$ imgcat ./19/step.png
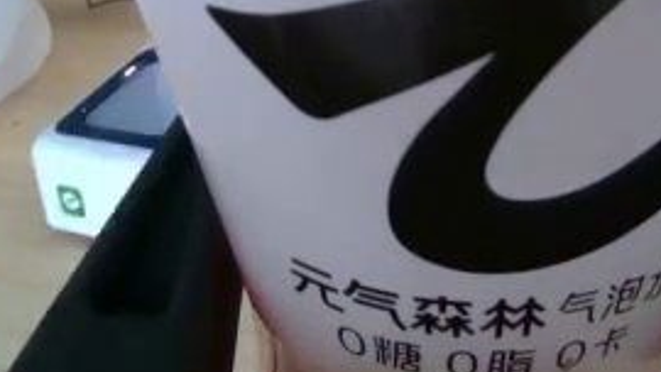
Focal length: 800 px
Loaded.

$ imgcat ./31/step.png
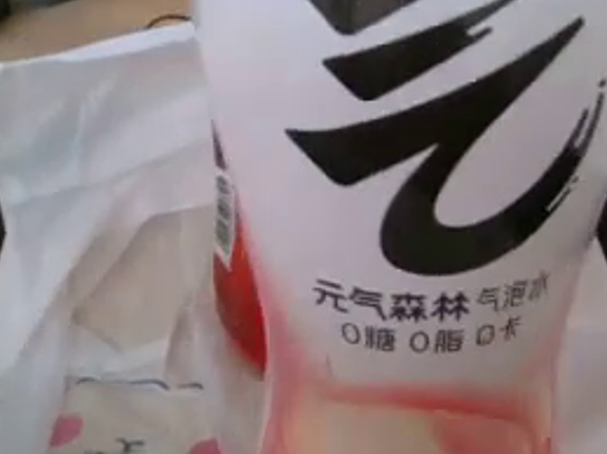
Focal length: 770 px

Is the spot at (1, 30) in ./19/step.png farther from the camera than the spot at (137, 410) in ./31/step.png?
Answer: yes
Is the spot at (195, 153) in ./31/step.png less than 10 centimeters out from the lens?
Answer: no
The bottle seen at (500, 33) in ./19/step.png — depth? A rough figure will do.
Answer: about 6 centimeters
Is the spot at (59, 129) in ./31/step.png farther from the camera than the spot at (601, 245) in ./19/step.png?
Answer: yes
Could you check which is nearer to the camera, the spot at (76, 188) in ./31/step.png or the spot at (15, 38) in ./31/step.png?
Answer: the spot at (76, 188) in ./31/step.png
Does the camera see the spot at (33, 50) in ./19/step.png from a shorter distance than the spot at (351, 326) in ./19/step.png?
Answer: no
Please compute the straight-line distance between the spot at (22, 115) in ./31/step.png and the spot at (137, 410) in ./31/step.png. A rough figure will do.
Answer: about 10 centimeters
